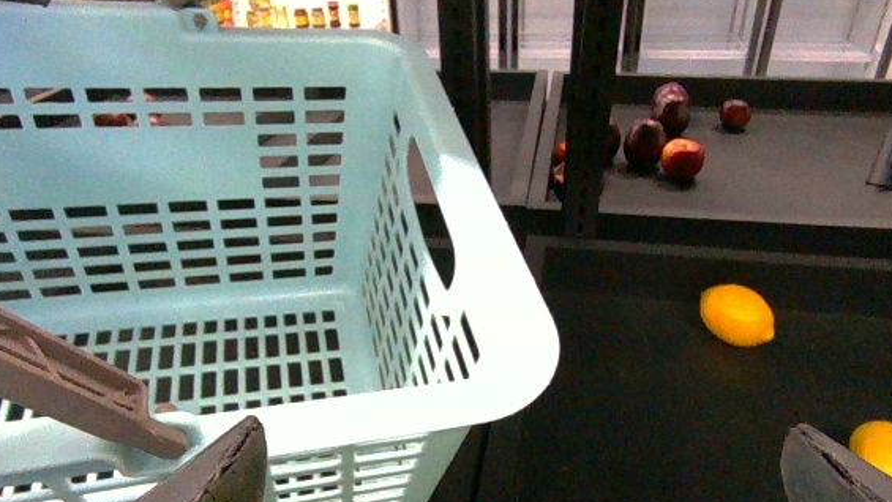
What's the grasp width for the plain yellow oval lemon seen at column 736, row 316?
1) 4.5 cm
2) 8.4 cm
2
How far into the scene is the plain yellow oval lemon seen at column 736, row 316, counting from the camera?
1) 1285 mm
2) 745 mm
2
